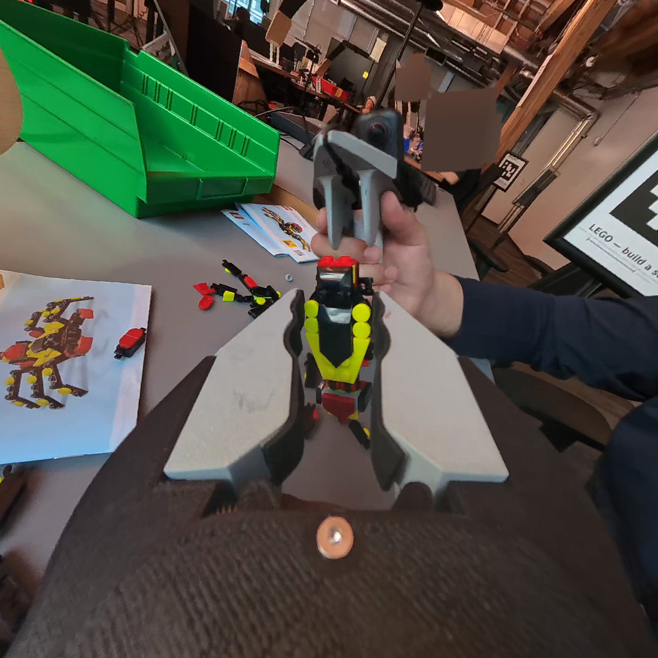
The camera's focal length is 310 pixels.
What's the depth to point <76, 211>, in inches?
11.1 inches.
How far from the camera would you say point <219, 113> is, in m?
0.428 meters.
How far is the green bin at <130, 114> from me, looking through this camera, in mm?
246 millimeters.
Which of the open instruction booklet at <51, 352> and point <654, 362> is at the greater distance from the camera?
Point <654, 362>.
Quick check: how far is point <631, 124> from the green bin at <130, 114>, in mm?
6193 millimeters.
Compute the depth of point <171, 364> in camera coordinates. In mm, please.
207 millimeters.
